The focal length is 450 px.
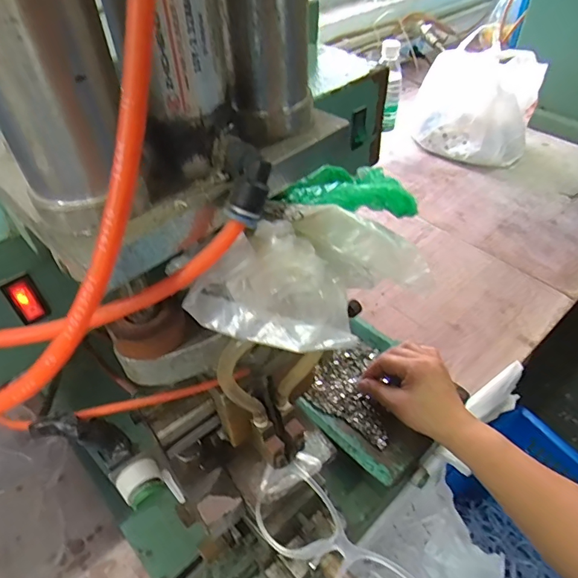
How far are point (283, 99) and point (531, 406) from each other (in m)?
1.574

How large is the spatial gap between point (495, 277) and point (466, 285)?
0.180ft

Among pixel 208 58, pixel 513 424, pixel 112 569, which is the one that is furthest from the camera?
pixel 513 424

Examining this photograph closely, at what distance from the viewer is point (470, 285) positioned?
0.730m

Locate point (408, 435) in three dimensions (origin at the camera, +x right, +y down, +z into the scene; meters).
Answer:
(0.124, 0.153, 0.469)

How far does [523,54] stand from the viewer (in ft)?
2.644

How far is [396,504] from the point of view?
0.652 metres

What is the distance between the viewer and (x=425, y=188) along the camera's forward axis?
92.1 centimetres

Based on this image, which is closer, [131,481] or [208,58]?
[208,58]

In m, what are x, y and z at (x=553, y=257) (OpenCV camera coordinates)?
(0.459, -0.055, 0.779)

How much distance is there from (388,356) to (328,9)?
1231 mm

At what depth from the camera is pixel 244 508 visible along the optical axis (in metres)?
0.323

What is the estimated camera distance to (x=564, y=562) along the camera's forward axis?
1.271 feet

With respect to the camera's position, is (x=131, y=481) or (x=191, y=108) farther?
(x=131, y=481)

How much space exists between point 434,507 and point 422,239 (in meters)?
0.483

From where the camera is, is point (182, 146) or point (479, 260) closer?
point (182, 146)

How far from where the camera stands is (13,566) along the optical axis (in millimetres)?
459

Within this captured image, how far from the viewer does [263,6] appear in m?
0.164

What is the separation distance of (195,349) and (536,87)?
94.5cm

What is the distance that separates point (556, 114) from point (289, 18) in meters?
1.145

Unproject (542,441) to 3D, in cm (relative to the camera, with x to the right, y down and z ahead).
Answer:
(50.4, 30.5, 89.5)

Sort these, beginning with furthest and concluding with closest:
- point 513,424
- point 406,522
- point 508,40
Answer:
point 508,40 → point 513,424 → point 406,522

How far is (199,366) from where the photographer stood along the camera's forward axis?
0.226m
